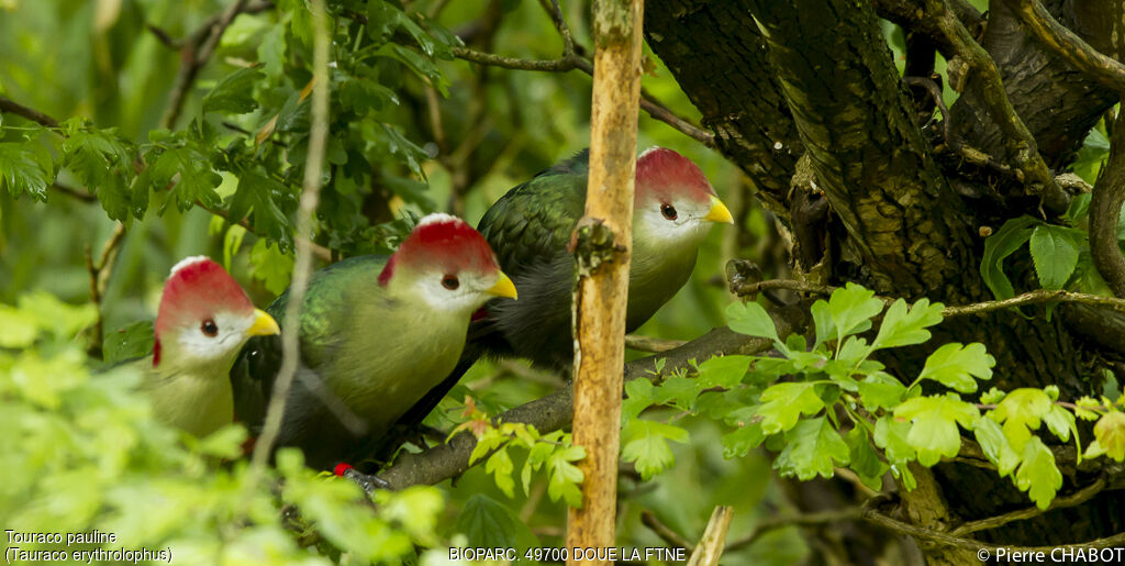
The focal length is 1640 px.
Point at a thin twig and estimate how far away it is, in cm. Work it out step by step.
Pixel: (587, 68)
Edge pixels: (456, 46), (712, 134)
Apparent size = sqrt((712 - 456)^2 + (134 - 46)^2) = 271 px
Physical size ≈ 18.5 cm
Depth = focal length * physical size / apparent size = 1640 * 18.5 / 271 = 112.0 cm
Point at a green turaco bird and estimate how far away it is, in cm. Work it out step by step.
Pixel: (552, 265)
Edge pixels: (401, 422), (702, 173)
Apparent size = sqrt((702 - 401)^2 + (422 - 173)^2) = 391 px
Physical size ≈ 27.4 cm
Depth = focal length * physical size / apparent size = 1640 * 27.4 / 391 = 114.9 cm
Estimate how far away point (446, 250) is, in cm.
101.0
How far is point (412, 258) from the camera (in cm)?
101.7
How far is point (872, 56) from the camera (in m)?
0.906
